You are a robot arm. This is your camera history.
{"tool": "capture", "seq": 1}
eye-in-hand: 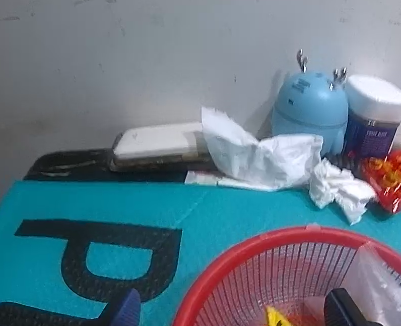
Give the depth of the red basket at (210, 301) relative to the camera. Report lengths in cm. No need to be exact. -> 17 cm
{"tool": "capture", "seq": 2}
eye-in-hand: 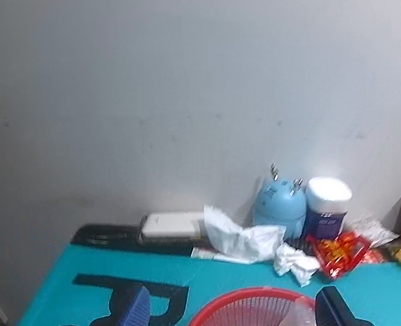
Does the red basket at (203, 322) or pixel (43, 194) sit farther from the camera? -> pixel (43, 194)
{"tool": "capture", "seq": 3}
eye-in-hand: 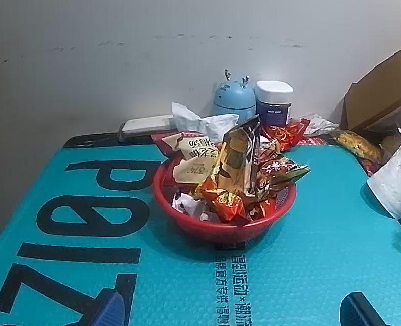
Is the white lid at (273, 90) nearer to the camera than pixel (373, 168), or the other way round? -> pixel (373, 168)
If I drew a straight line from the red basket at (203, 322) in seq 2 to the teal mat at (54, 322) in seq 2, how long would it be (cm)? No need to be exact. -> 21 cm
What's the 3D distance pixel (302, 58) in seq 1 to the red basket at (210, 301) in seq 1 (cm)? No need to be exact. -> 27 cm
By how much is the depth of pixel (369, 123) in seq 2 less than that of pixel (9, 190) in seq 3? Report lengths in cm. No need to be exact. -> 29 cm
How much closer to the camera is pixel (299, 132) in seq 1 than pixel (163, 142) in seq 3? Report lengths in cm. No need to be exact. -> 9 cm
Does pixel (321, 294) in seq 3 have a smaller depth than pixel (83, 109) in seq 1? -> yes
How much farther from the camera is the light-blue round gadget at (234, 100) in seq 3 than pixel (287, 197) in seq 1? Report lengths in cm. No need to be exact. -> 27 cm
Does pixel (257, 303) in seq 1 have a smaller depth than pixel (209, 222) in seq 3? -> yes
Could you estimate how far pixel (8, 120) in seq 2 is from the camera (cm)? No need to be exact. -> 50 cm
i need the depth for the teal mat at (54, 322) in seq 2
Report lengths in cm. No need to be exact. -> 34 cm
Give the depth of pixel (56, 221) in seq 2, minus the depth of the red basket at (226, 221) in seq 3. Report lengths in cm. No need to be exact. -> 25 cm
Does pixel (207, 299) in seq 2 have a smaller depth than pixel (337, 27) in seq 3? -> yes
